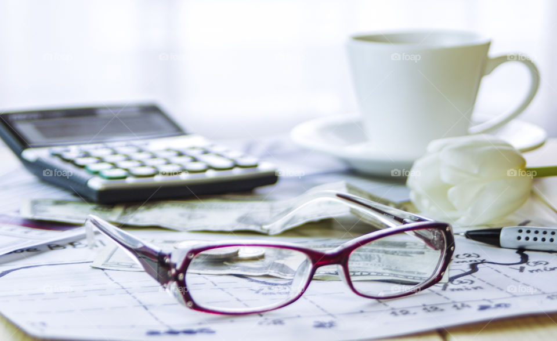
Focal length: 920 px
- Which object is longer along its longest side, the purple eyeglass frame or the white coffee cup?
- the purple eyeglass frame
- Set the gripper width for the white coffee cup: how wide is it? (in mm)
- 72 millimeters
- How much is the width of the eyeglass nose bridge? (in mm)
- 16 millimeters
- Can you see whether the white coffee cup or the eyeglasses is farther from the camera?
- the white coffee cup
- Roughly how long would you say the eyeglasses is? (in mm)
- 160 millimeters
